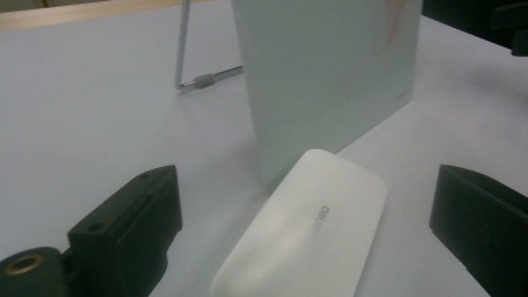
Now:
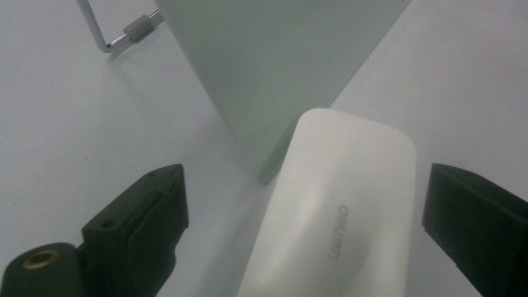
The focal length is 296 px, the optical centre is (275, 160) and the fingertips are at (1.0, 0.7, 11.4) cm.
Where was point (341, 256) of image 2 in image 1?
[317, 237]
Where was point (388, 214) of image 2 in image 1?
[359, 220]
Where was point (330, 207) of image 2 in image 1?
[316, 205]
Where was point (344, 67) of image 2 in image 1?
[346, 131]
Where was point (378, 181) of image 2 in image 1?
[355, 198]
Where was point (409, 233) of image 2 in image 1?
[373, 235]
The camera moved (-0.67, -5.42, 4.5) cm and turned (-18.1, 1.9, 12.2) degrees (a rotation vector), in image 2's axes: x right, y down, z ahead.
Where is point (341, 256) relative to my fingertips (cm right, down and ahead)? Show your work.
In image 1: (317, 237)
Lens distortion: small
With the camera's turn undone = (317, 237) rotated by (18.1, -1.9, -12.2) degrees = (311, 133)
Shift in y = 133 - 256 = -123 px
Pixels from centre = 133 - 160 = -27 px
Depth = (focal length * move down - pixels from centre * move ahead) / shift = (296 * (-5.42) - (-27) * 4.5) / (-123) = (-1604.32 - (-121.5)) / (-123) = -1482.82 / (-123) = 12.1 cm
Right of the camera = (x - centre x) * depth / focal length = (341 - 275) * 12.1 / 296 = 2.7 cm
Down from the camera = (y - centre y) * depth / focal length = (256 - 160) * 12.1 / 296 = 3.9 cm
Offset = (right, down, depth) - fingertips = (2.7, 3.9, 12.1) - (1.0, 0.7, 11.4) = (1.7, 3.2, 0.7) cm
Would the fingertips close on that exact spot? no
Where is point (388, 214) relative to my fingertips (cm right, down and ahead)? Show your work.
In image 1: (359, 220)
Lens distortion: small
With the camera's turn undone = (359, 220) rotated by (18.1, -1.9, -12.2) degrees = (349, 108)
Shift in y = 108 - 214 = -106 px
Pixels from centre = 108 - 160 = -52 px
Depth = (focal length * move down - pixels from centre * move ahead) / shift = (296 * (-5.42) - (-52) * 4.5) / (-106) = (-1604.32 - (-234)) / (-106) = -1370.32 / (-106) = 12.9 cm
Right of the camera = (x - centre x) * depth / focal length = (388 - 275) * 12.9 / 296 = 4.9 cm
Down from the camera = (y - centre y) * depth / focal length = (214 - 160) * 12.9 / 296 = 2.4 cm
Offset = (right, down, depth) - fingertips = (4.9, 2.4, 12.9) - (1.0, 0.7, 11.4) = (3.9, 1.7, 1.5) cm
Would the fingertips close on that exact spot? no
